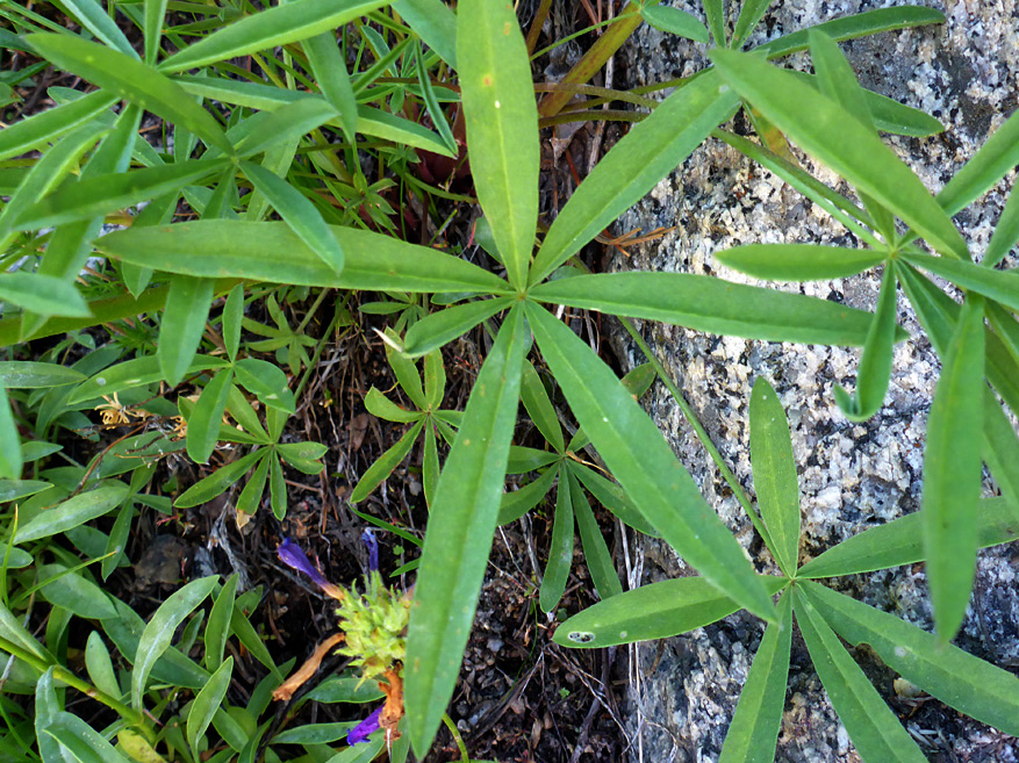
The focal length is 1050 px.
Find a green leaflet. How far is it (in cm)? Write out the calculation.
Location: (461, 535)
Edges: (413, 749), (511, 312)
Size in the image = √((511 − 413)² + (749 − 312)²) = 448 px
True size ≈ 6.2 cm
Distance = focal length × true size / size in the image = 1050 × 6.2 / 448 = 14.5 cm
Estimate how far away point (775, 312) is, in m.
0.148
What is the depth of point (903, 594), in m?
0.199
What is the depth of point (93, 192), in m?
0.142
